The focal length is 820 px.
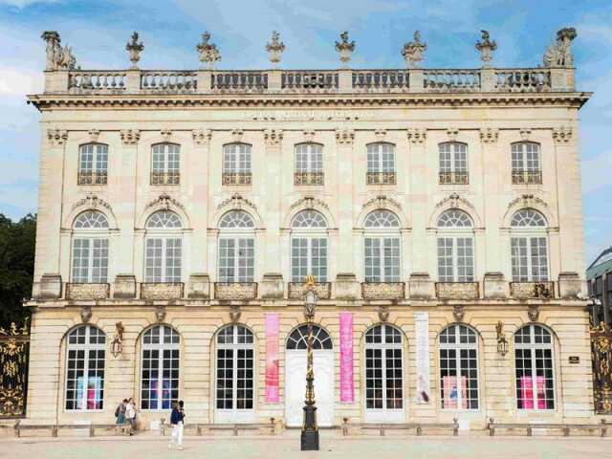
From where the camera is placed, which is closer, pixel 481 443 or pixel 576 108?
pixel 481 443

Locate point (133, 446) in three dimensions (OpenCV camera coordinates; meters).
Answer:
(-5.62, 7.05, 26.55)

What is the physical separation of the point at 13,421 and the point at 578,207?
24.6 m

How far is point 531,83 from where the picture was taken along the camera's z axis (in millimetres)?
35344

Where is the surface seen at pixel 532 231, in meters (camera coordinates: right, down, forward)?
(9.60, 0.10, 34.62)

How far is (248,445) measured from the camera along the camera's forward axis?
86.4 feet

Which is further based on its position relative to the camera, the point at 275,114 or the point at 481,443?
the point at 275,114

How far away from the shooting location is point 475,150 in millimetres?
35094

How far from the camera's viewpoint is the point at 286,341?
110 feet

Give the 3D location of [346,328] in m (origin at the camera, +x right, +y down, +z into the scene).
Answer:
(1.67, 4.06, 33.44)

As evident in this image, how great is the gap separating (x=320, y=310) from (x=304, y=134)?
7602 mm

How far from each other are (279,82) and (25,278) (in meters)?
21.0

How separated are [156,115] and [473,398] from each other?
17.9 metres

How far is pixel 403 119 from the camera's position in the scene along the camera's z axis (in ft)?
115

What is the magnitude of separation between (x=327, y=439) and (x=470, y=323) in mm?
8457

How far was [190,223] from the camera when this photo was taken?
34531mm

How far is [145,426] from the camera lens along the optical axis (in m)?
32.8

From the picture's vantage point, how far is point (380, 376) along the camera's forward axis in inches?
1316

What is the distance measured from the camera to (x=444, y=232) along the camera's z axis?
113 ft

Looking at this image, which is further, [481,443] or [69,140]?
[69,140]

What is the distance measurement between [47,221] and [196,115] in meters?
7.76
